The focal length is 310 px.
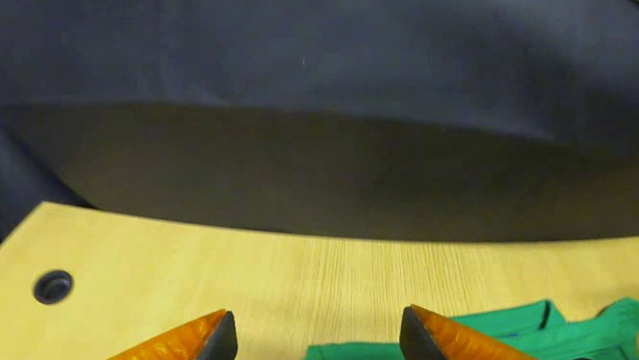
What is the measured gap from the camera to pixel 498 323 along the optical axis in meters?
0.26

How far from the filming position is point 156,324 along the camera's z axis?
0.28 meters

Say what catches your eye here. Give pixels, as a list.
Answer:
- table [261, 282]

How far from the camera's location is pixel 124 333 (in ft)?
0.87

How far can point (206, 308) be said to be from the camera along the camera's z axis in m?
0.30

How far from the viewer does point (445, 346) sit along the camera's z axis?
0.10m
